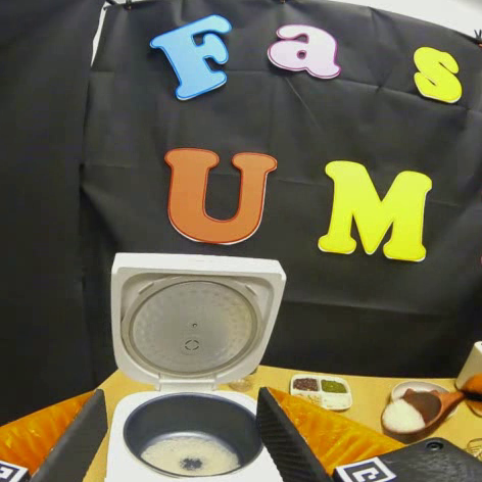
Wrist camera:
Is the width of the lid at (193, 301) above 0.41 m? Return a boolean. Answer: false
